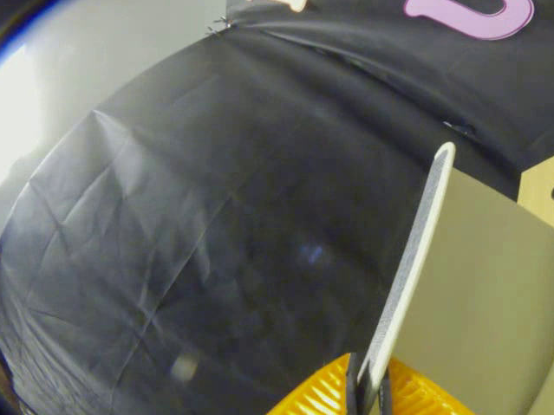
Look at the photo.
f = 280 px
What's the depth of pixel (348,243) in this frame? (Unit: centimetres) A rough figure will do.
61 centimetres.

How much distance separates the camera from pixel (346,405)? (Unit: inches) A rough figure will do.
3 inches.

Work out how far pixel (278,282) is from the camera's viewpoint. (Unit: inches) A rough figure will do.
23 inches.

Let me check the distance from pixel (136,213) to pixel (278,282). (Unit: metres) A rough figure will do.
0.39 metres.

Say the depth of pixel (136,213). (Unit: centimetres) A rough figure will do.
63 centimetres.

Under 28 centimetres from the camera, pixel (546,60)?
No.

